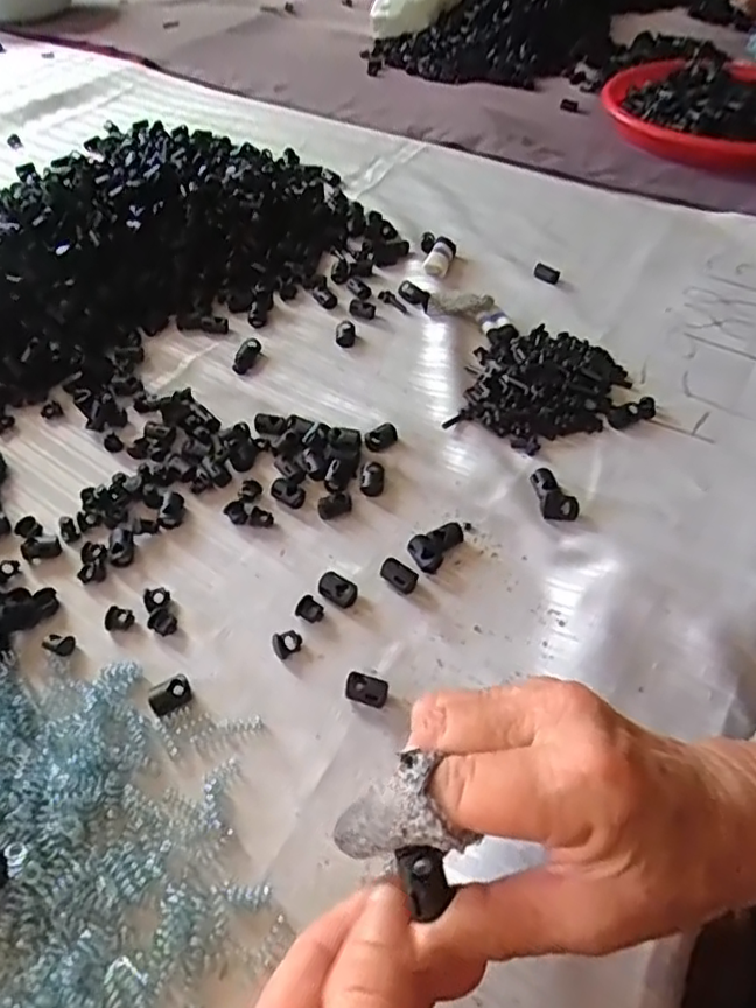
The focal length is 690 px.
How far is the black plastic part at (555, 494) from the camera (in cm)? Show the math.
Edge pixels: (532, 473), (575, 520)
True span ≈ 3.6 cm
Span in pixels = sqrt((575 - 532)^2 + (520 - 473)^2) = 64 px
Distance from the camera = focal length * true span / span in pixels = 690 * 3.6 / 64 = 38.8 cm
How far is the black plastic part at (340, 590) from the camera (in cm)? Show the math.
Edge pixels: (319, 579), (356, 600)
True span ≈ 2.3 cm
Span in pixels = sqrt((356 - 319)^2 + (600 - 579)^2) = 43 px
Distance from the camera = focal length * true span / span in pixels = 690 * 2.3 / 43 = 36.9 cm
